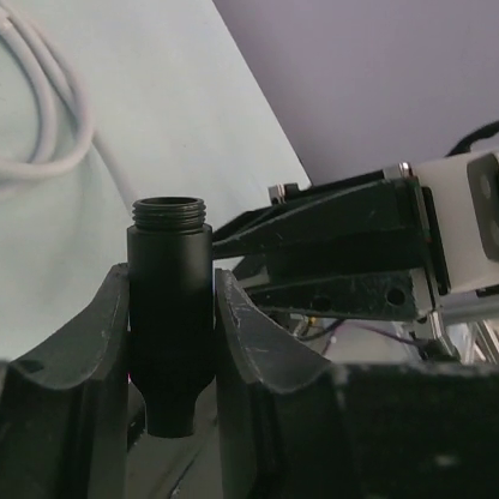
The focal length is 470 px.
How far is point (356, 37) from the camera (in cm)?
77.2
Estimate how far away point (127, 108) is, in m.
0.550
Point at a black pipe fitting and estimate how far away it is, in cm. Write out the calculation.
Pixel: (169, 235)
Endpoints: (169, 198), (172, 437)
Size in pixels = √((172 − 169)² + (437 − 198)²) = 239 px
Physical size ≈ 6.5 cm
Depth = focal length × physical size ÷ size in pixels = 470 × 6.5 ÷ 239 = 12.8 cm
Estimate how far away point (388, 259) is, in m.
0.208
